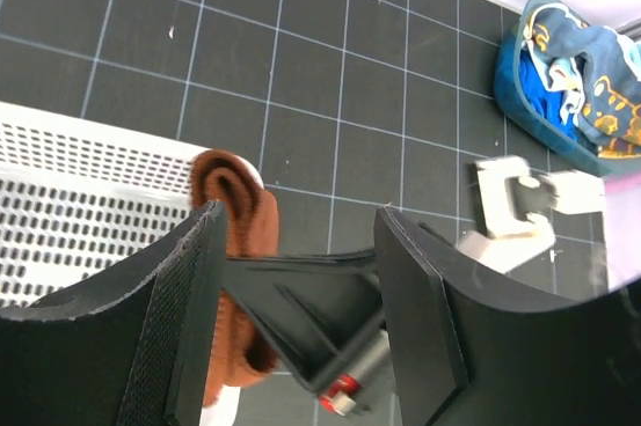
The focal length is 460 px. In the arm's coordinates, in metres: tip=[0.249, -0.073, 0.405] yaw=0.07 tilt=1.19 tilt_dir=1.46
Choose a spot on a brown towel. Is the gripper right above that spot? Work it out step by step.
Brown towel: pixel (243, 360)
Going straight down, the gripper lands at: (152, 264)
Gap right in the image ≈ 0.021 m
Gap up in the image ≈ -0.063 m
Image right, in the arm's axes = (cos(yaw), sin(yaw)) = (cos(0.07), sin(0.07)) = (0.998, 0.070)
Image up, in the arm's axes = (-sin(yaw), cos(yaw)) = (-0.070, 0.998)
Move = gap right · image right + gap up · image up = 0.021 · (0.998, 0.070) + (-0.063) · (-0.070, 0.998) = (0.025, -0.061) m
New position = tip + move = (0.249, -0.073) + (0.025, -0.061) = (0.274, -0.134) m
Length of the move = √(0.025² + (-0.061)²) = 0.066 m
Lined up (within 0.02 m)? 0.066 ≥ 0.02, so no
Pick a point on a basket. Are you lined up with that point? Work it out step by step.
Basket: pixel (50, 196)
Going straight down, the gripper lands at: (152, 264)
Gap right in the image ≈ -0.107 m
Gap up in the image ≈ 0.065 m
Image right, in the arm's axes = (cos(yaw), sin(yaw)) = (cos(0.07), sin(0.07)) = (0.998, 0.070)
Image up, in the arm's axes = (-sin(yaw), cos(yaw)) = (-0.070, 0.998)
Move = gap right · image right + gap up · image up = -0.107 · (0.998, 0.070) + 0.065 · (-0.070, 0.998) = (-0.111, 0.057) m
New position = tip + move = (0.249, -0.073) + (-0.111, 0.057) = (0.138, -0.016) m
Length of the move = √((-0.111)² + 0.057²) = 0.125 m
Lined up (within 0.02 m)? 0.125 ≥ 0.02, so no
